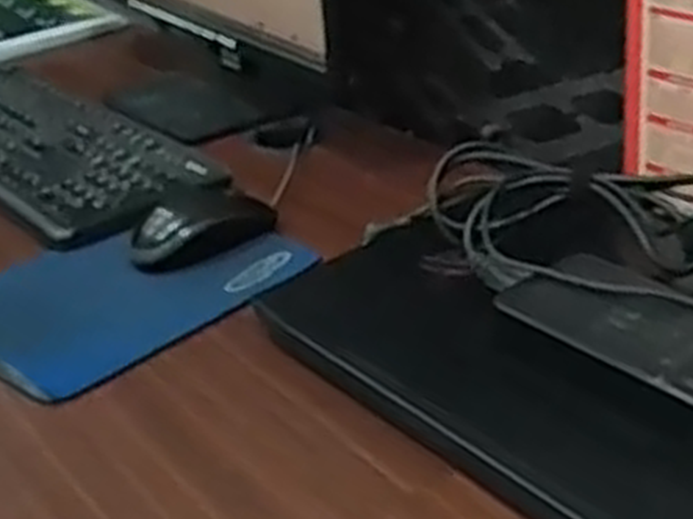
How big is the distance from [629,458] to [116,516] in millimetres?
256

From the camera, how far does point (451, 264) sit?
733 mm

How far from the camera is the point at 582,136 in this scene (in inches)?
33.75

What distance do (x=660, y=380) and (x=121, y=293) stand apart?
377 millimetres

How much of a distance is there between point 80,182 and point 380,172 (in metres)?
0.24

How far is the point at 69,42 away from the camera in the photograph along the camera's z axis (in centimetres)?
131.5

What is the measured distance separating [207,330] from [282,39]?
12.82 inches

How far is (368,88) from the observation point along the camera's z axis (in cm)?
112.7

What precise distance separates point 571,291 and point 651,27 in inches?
8.04

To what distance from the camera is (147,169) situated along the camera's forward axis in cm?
92.7

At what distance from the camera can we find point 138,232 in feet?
2.68

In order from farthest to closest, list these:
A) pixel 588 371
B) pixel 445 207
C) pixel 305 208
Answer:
pixel 305 208, pixel 445 207, pixel 588 371

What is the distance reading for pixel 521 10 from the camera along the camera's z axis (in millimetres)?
858

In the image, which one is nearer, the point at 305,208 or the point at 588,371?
the point at 588,371

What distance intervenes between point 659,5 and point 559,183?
0.13 m

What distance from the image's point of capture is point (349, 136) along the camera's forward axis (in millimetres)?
992

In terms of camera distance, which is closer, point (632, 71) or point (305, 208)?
point (632, 71)

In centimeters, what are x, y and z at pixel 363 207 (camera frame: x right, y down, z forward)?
(1.4, -4.1, 89.7)

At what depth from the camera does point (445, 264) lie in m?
0.73

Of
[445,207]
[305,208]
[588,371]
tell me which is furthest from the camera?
[305,208]

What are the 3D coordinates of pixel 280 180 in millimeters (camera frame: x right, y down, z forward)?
(-51, -62, 908)

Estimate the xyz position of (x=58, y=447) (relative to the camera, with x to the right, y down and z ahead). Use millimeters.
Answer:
(-154, 101, 644)
